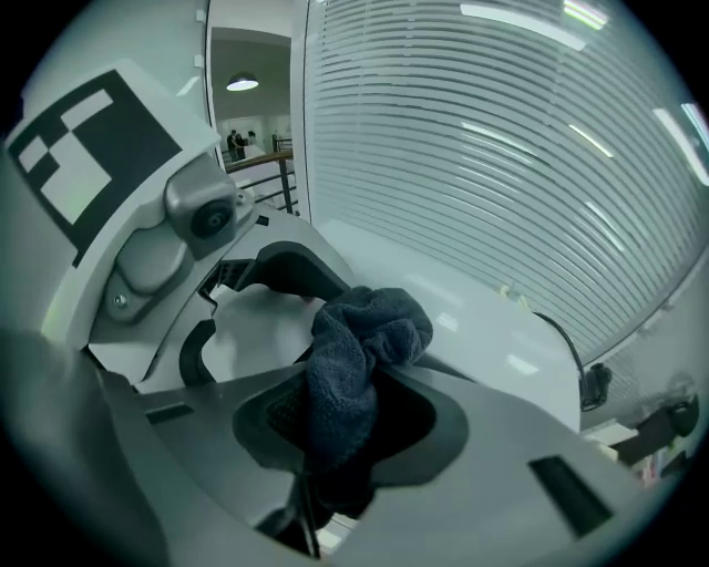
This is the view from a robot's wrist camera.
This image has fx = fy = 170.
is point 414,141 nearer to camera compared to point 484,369 No.
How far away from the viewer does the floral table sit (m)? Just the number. Not in this picture.
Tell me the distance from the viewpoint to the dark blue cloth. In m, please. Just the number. 0.103
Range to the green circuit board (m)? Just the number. Not found.
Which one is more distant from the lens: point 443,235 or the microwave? Not in view.
